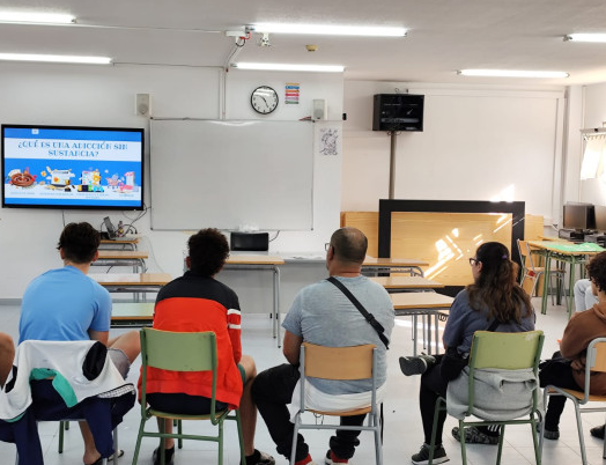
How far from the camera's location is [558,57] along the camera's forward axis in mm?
7716

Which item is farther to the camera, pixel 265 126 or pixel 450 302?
pixel 265 126

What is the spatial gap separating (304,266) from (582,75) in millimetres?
4338

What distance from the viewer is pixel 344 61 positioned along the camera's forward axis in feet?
27.1

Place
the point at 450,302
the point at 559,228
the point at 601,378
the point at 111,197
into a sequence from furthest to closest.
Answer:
the point at 559,228
the point at 111,197
the point at 450,302
the point at 601,378

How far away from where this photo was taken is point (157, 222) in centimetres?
879

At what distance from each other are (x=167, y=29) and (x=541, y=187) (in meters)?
5.98

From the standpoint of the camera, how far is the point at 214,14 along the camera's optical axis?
5845 millimetres

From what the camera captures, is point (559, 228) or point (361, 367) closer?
point (361, 367)

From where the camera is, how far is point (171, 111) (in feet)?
28.6

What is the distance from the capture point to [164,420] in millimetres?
3591

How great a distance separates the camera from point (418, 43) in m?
7.01

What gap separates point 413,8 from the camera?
549 centimetres

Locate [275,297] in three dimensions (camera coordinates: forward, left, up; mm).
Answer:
(7087, 251, -604)

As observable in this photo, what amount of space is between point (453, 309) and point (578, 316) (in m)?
0.63

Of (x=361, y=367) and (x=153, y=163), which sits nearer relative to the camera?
(x=361, y=367)

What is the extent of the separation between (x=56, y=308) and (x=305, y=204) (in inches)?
232

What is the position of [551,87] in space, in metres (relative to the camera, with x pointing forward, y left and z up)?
(10.24, -3.30, 1.93)

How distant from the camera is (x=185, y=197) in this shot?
8806 mm

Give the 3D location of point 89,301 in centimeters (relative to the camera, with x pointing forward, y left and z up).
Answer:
(328, 91, -29)

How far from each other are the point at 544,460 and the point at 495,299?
1.04 m

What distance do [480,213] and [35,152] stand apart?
218 inches

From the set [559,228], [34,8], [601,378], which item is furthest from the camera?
[559,228]
